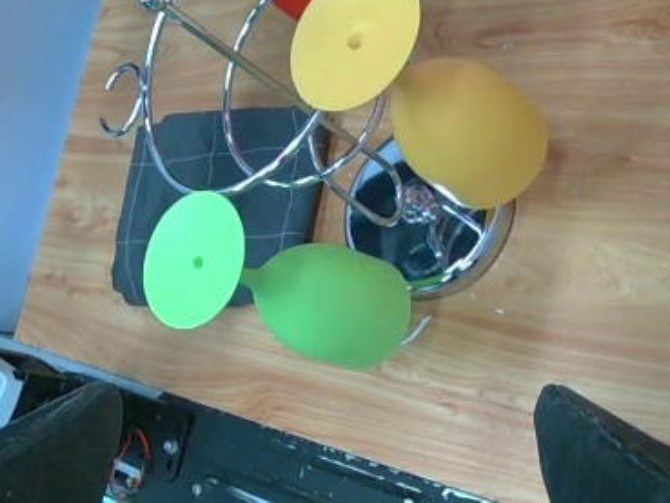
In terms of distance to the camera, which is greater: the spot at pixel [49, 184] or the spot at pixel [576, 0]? I think the spot at pixel [49, 184].
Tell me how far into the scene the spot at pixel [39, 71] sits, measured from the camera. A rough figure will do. It's 0.95 m away.
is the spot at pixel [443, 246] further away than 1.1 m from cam nope
